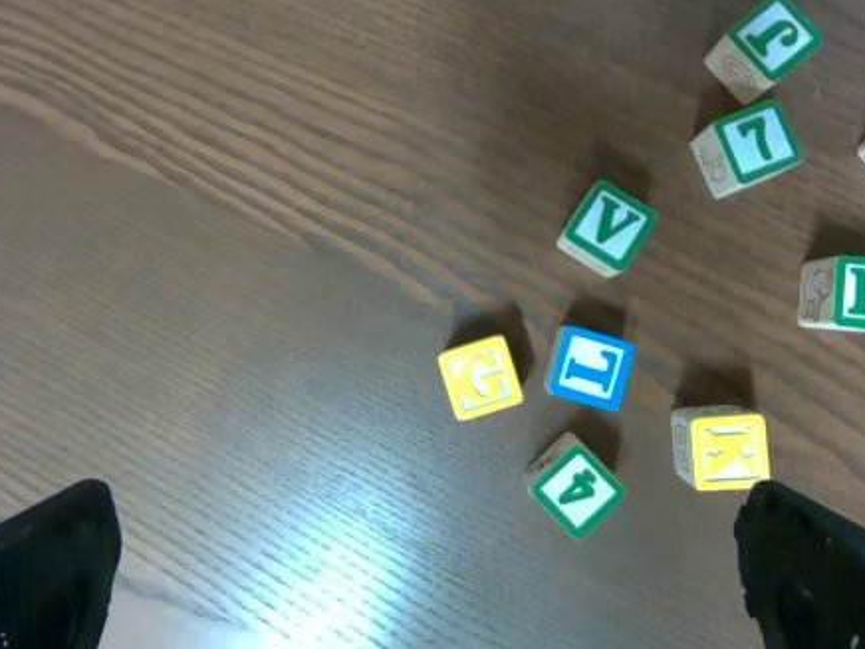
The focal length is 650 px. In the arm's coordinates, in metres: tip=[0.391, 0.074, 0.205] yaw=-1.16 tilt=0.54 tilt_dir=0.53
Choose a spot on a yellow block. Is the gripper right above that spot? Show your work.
Yellow block: pixel (477, 364)
Spot straight below the gripper: (447, 404)
Offset right in the picture ≈ 0.013 m
Offset up in the picture ≈ 0.017 m
Picture right, in the arm's axes = (cos(yaw), sin(yaw)) = (cos(-1.16), sin(-1.16)) = (0.399, -0.917)
Picture up, in the arm's axes = (-sin(yaw), cos(yaw)) = (0.917, 0.399)
Move = offset right × picture right + offset up × picture up = 0.013 × (0.399, -0.917) + 0.017 × (0.917, 0.399) = (0.021, -0.005) m
Target = tip + move = (0.391, 0.074) + (0.021, -0.005) = (0.412, 0.069) m
Distance to move = √(0.021² + (-0.005)²) = 0.022 m
Lined up (within 0.02 m)? 0.022 ≥ 0.02, so no
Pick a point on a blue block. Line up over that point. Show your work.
Blue block: pixel (590, 360)
Spot straight below the gripper: (447, 404)
Offset right in the picture ≈ 0.061 m
Offset up in the picture ≈ 0.019 m
Picture right, in the arm's axes = (cos(yaw), sin(yaw)) = (cos(-1.16), sin(-1.16)) = (0.399, -0.917)
Picture up, in the arm's axes = (-sin(yaw), cos(yaw)) = (0.917, 0.399)
Move = offset right × picture right + offset up × picture up = 0.061 × (0.399, -0.917) + 0.019 × (0.917, 0.399) = (0.042, -0.048) m
Target = tip + move = (0.391, 0.074) + (0.042, -0.048) = (0.433, 0.026) m
Distance to move = √(0.042² + (-0.048)²) = 0.064 m
Already lined up (within 0.02 m)? 0.064 ≥ 0.02, so no
